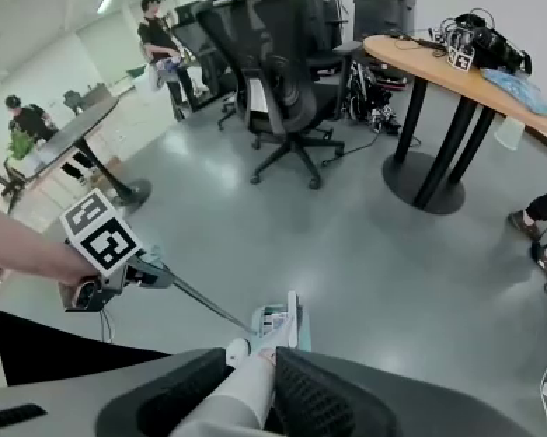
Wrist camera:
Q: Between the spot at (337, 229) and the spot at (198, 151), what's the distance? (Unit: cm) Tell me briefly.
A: Around 140.4 cm.
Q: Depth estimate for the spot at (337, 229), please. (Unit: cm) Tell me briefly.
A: I'd estimate 115.7 cm.
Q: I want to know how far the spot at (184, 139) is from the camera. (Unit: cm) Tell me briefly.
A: It's about 204.6 cm away.
